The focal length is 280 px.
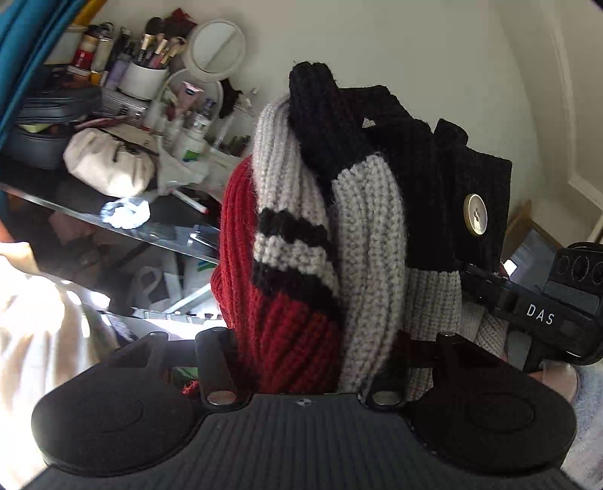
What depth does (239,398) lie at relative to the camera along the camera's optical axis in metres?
0.06

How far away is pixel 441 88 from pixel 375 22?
1.720ft

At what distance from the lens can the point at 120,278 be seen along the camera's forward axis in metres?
0.95

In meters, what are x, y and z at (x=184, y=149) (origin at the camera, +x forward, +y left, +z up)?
(0.698, 0.331, 0.276)

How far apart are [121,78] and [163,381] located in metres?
0.84

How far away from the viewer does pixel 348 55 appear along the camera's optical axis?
0.95m

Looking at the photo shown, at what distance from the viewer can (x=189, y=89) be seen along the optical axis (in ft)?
2.47

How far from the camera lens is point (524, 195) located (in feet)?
6.93

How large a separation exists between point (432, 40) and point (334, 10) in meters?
0.55

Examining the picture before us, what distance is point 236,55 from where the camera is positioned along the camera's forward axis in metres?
0.73

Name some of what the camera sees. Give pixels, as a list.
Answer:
- cluttered glass-topped dressing table (81,193)

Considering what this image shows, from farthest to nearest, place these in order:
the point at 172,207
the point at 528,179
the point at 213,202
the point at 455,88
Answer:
the point at 528,179
the point at 455,88
the point at 213,202
the point at 172,207

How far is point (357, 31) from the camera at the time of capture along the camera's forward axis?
34.93 inches

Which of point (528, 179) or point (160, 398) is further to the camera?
point (528, 179)

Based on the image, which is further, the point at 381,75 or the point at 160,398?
the point at 381,75

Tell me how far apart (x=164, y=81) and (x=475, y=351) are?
88.7 centimetres

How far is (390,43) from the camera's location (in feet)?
3.14

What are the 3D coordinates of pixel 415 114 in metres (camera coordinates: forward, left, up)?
(1.219, -0.561, 0.677)
